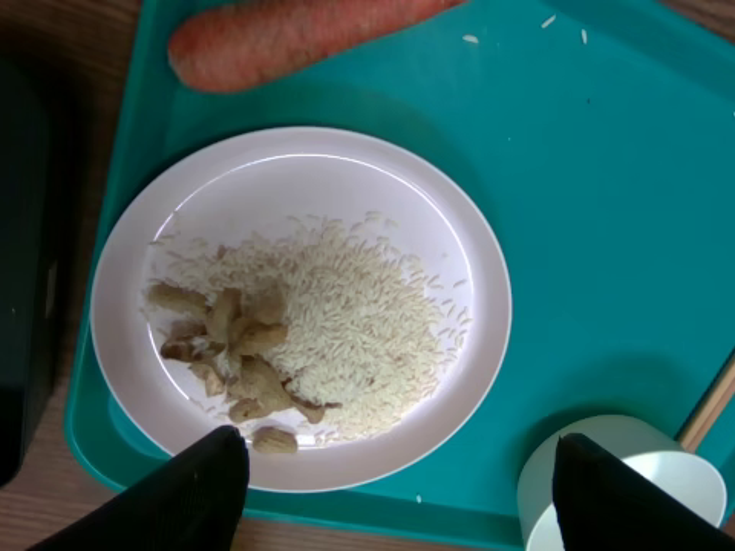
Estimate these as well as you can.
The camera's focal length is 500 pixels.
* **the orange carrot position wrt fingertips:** Left: 2.1 in, up: 2.7 in, forward: 4.6 in.
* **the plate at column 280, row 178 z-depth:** 8.4 in.
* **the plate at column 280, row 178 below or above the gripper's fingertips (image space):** Above.
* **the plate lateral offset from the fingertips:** Left: 2.0 in.
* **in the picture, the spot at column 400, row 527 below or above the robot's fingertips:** Below.
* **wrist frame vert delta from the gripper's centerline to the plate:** Up: 0.7 in.
